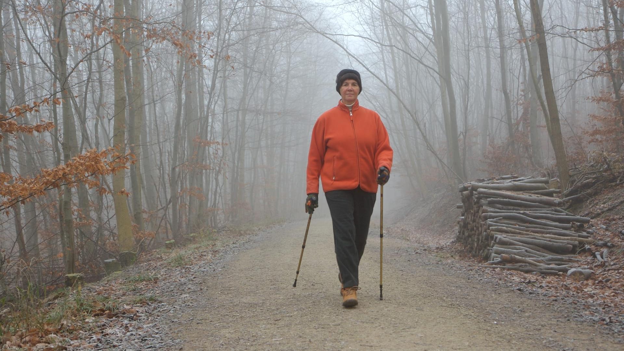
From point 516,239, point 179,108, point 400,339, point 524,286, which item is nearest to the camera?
point 400,339

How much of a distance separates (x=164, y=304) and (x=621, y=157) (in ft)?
32.5

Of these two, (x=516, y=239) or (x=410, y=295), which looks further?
(x=516, y=239)

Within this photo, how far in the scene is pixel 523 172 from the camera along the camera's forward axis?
17828 mm

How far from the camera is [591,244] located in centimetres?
773

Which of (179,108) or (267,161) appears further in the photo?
(267,161)

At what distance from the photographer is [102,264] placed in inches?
453

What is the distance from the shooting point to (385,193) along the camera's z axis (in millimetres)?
72562

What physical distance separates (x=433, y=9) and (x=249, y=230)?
42.9ft

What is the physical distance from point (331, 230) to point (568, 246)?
8.18m

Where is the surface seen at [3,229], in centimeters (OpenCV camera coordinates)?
(-737, 130, 1127)

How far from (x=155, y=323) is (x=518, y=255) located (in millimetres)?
5608

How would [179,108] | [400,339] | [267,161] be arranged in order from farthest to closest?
[267,161]
[179,108]
[400,339]

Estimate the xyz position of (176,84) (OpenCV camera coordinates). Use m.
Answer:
(-4.88, -3.27, 17.06)

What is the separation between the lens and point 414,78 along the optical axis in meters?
41.5

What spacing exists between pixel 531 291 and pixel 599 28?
7.70m

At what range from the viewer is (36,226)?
43.5ft

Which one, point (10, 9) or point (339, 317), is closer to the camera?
point (339, 317)

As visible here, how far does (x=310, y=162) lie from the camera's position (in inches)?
208

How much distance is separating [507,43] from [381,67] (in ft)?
37.5

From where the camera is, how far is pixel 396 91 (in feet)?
84.8

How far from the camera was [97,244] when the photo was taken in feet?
38.5

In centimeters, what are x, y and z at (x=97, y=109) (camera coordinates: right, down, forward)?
(-608, -188, 1338)
